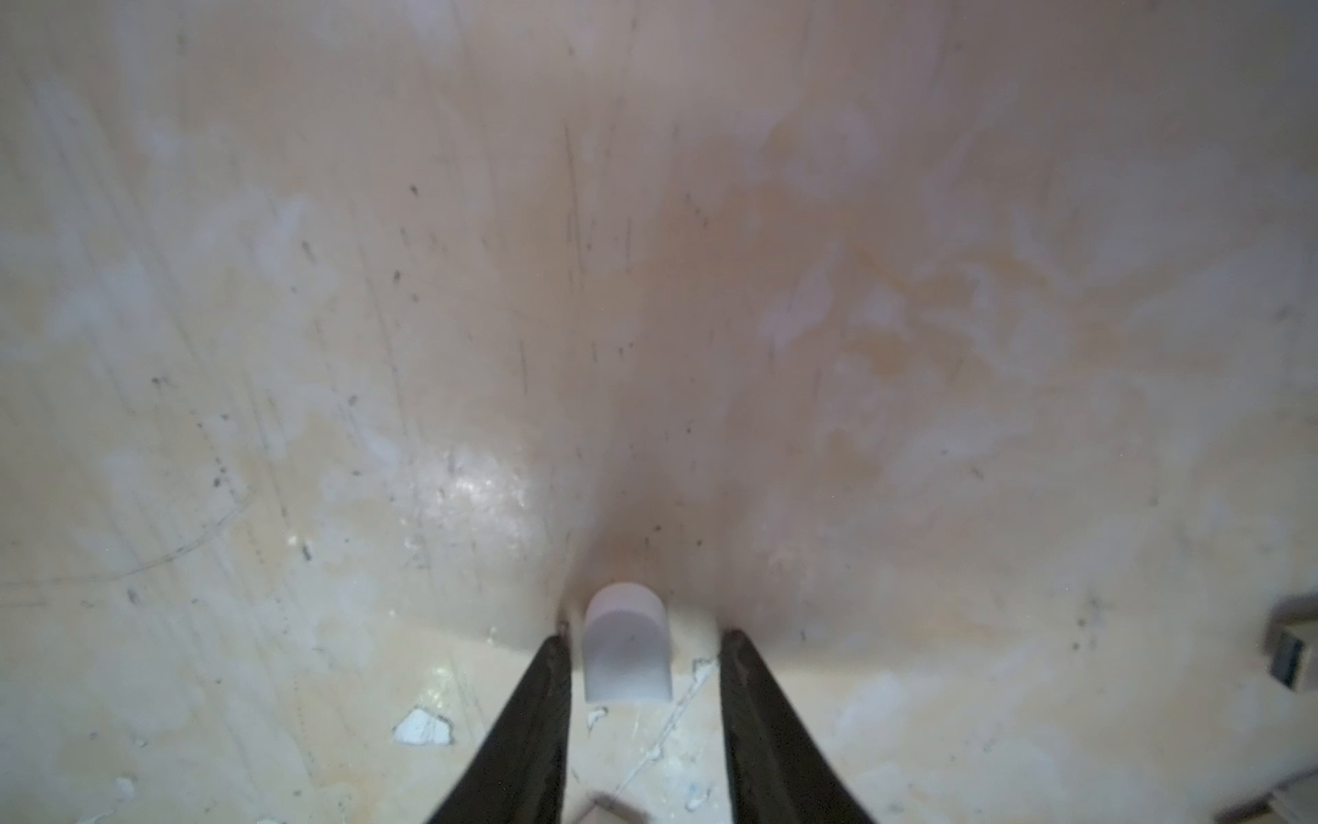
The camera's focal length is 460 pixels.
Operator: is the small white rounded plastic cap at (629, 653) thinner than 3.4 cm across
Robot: Yes
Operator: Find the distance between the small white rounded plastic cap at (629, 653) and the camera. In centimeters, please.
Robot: 8.7 cm
